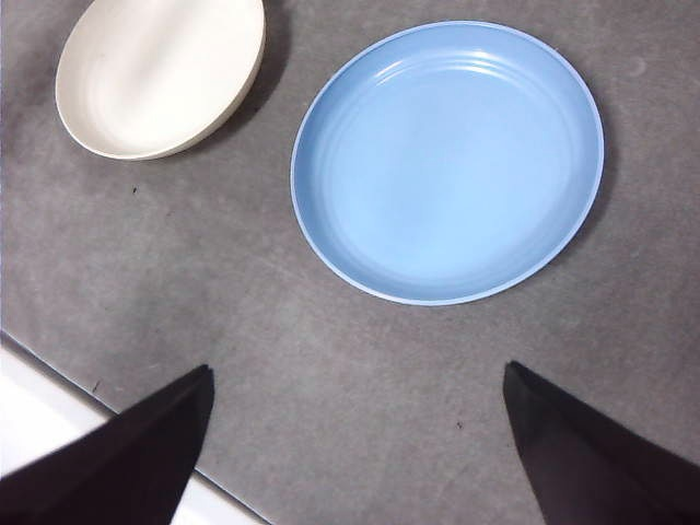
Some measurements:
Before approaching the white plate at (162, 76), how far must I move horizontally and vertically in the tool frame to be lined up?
16.5 cm left and 6.6 cm up
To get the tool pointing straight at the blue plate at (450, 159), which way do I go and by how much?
6.2 cm right and 1.5 cm up
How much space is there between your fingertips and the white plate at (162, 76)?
about 38.5 cm
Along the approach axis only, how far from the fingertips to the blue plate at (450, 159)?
about 23.6 cm
